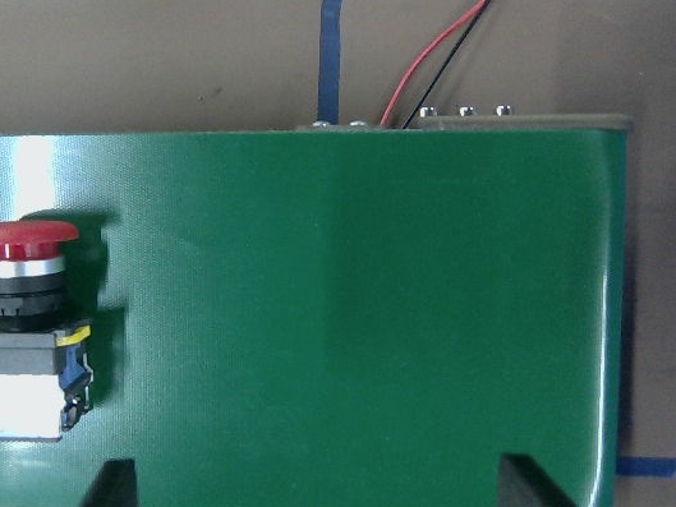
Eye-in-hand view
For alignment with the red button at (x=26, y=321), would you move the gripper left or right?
left
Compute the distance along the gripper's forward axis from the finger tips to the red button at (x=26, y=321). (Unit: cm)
6.0
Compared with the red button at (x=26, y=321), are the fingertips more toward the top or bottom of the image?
bottom
